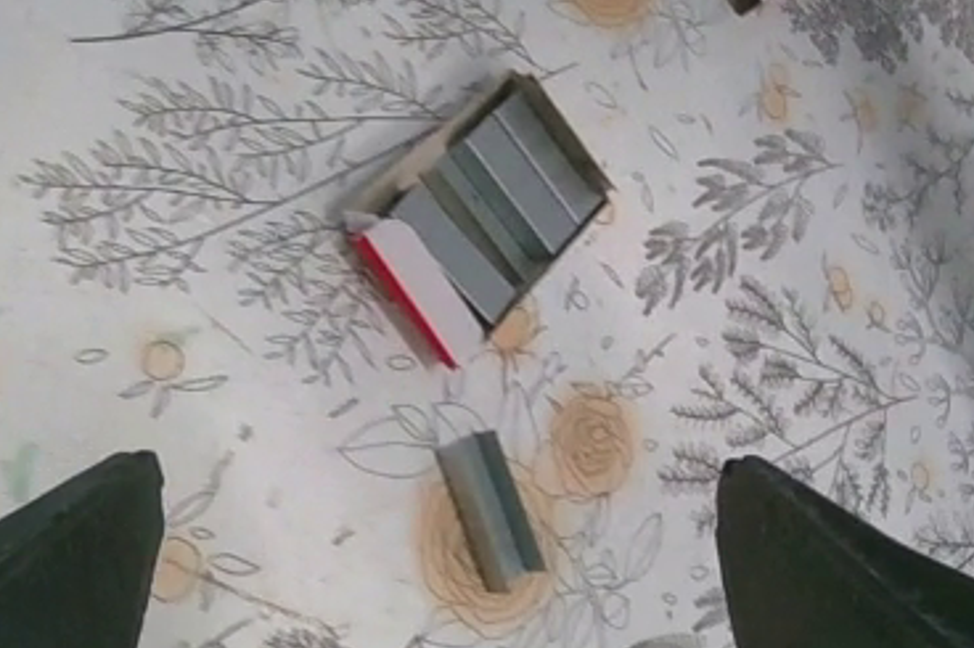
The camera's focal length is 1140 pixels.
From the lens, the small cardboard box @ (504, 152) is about 28.4 cm away.
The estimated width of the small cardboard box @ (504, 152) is 4.4 cm.
